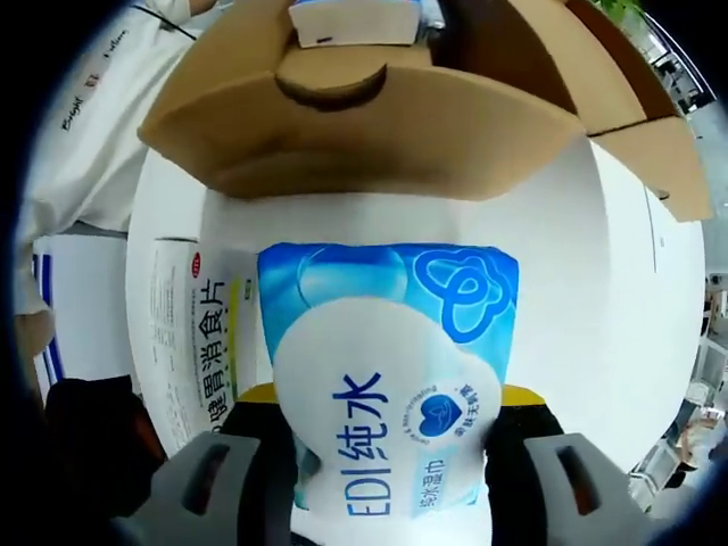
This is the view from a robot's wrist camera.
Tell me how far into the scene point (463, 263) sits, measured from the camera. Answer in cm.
6.9 cm
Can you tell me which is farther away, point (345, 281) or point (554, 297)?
point (554, 297)
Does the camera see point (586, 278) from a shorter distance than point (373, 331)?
no
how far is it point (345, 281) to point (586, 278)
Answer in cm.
18.2 cm
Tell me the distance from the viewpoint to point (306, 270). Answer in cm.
6.8 cm
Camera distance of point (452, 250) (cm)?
7.0 cm
